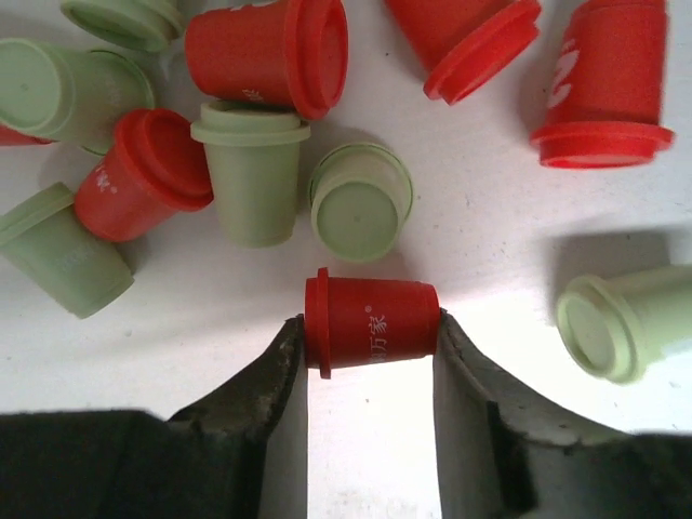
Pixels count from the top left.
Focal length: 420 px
Q: Which one is more distant from the lens: point (203, 63) or point (442, 298)?
A: point (442, 298)
Q: Say whether point (30, 288) is located less than 0.3 m from the camera that shot this. Return a boolean.
A: true
Q: Length of the straight line joining point (383, 174) and point (47, 376)? Use m.
A: 0.180 m
Q: Point (2, 434) — depth? Use m.
A: 0.033 m
Q: Camera-to-point (47, 376) range? Use m.
A: 0.191 m
Q: How far apart, point to point, are point (30, 288) and point (74, 385)? Use m.
A: 0.048 m
Q: Answer this for the image: point (383, 174) closer to the camera than point (74, 385)? Return a boolean.
A: true
